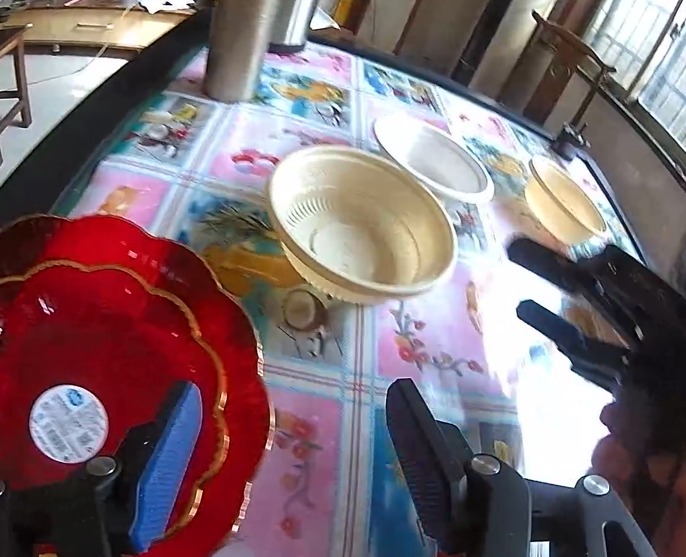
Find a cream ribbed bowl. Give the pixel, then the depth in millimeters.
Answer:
(364, 228), 331 millimeters

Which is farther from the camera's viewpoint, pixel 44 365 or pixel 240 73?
pixel 240 73

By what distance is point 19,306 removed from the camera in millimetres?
166

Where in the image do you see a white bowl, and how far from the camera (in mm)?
(432, 157), 411 mm

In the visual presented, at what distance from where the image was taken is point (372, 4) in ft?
6.229

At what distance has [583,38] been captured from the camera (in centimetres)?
164.6

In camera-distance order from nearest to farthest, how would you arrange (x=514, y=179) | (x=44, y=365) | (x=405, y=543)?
(x=44, y=365), (x=405, y=543), (x=514, y=179)

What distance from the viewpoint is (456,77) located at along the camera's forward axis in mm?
1961

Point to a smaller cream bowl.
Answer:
[564, 199]

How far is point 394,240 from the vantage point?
1.080 feet

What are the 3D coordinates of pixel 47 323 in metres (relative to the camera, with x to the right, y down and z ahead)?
(-0.164, 0.025, 0.178)

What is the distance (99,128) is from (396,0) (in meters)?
2.205

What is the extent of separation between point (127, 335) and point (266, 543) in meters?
0.135

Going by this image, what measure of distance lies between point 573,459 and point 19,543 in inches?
13.69

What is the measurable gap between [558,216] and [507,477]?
0.432 m

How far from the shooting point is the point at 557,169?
501 mm

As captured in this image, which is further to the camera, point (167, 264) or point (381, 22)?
point (381, 22)

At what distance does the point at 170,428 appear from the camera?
0.085 metres

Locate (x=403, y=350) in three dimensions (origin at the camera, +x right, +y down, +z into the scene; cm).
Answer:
(4.2, 4.9, 27.1)

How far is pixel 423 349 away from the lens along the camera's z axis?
277 millimetres
